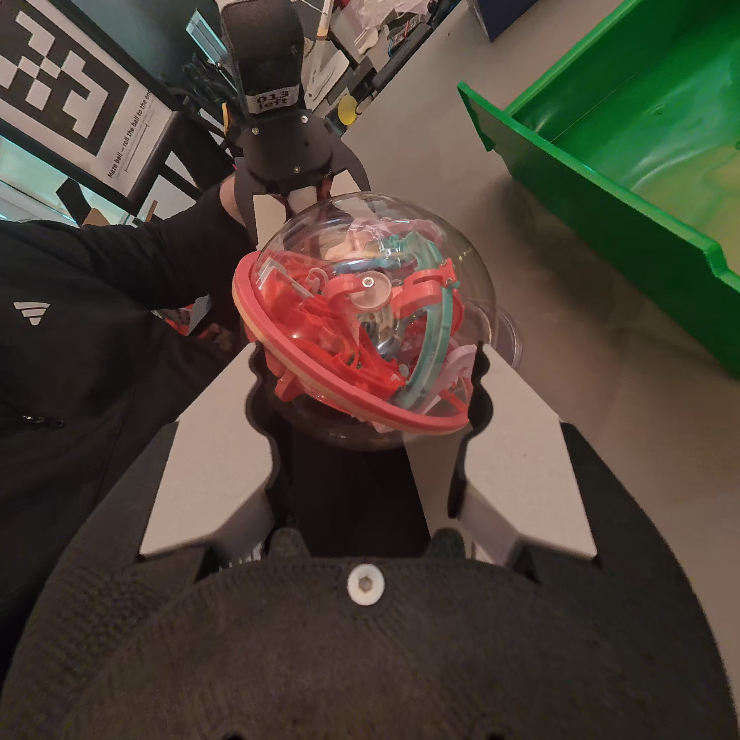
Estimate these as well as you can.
What depth would a depth sensor at the camera report for point (506, 329), in mm? Answer in JSON.
=> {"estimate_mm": 257}
Which is nearest the camera out of the retilted maze ball located at (360, 316) and point (73, 143)? Answer in JSON.
=> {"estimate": "retilted maze ball located at (360, 316)"}
In terms of depth, which comes first from the camera: point (735, 558) or point (270, 705)? Answer in JSON.
=> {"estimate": "point (270, 705)"}
How far off is point (190, 421) from whoever took this picture, in mm? Answer in JSON.
=> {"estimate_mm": 86}
How much distance lies between the retilted maze ball located at (360, 316) and point (270, 705), point to point, in mm? Answer in JSON.
=> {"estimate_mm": 122}
From where this photo was taken, how far away is point (624, 518), in mm? Answer in JSON.
=> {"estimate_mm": 64}
What depth does the camera see point (647, 23) at, in mm? Answer in JSON.
=> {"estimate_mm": 242}
